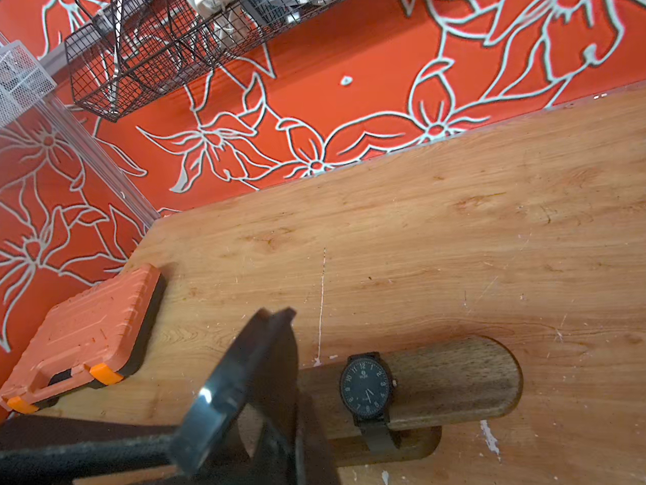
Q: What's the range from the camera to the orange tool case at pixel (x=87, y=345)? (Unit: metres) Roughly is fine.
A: 0.47 metres
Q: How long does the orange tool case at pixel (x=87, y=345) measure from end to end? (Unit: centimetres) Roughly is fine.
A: 24 centimetres
